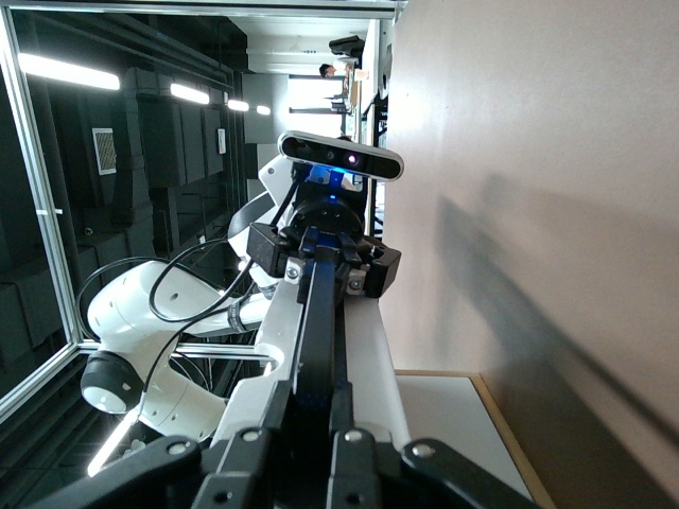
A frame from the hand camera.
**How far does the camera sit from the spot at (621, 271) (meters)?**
0.211m.

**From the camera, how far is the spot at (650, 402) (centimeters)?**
18.9cm.

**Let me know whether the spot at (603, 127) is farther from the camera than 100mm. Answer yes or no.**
Yes.

